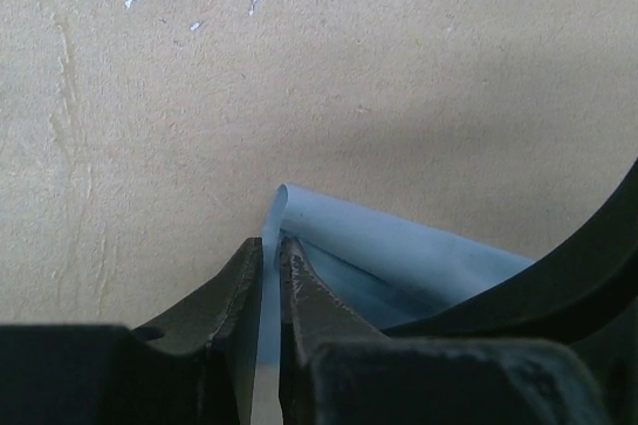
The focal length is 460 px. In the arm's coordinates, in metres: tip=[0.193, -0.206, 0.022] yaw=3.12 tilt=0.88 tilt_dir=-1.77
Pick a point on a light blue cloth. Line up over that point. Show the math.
Light blue cloth: pixel (396, 269)
Where the gripper would land: (263, 241)
Offset right in the picture: about 0.044 m
Offset up in the picture: about -0.009 m
Picture right, in the arm's axes = (cos(yaw), sin(yaw)) = (cos(3.12), sin(3.12)) = (-1.000, 0.022)
Picture up, in the arm's axes = (-sin(yaw), cos(yaw)) = (-0.022, -1.000)
Move = offset right * picture right + offset up * picture up = 0.044 * (-1.000, 0.022) + (-0.009) * (-0.022, -1.000) = (-0.044, 0.010) m
Goal = tip + move = (0.193, -0.206) + (-0.044, 0.010) = (0.149, -0.196) m
Distance to move = sqrt((-0.044)^2 + 0.010^2) = 0.045 m
Already lined up (within 0.02 m)? 0.045 >= 0.02, so no
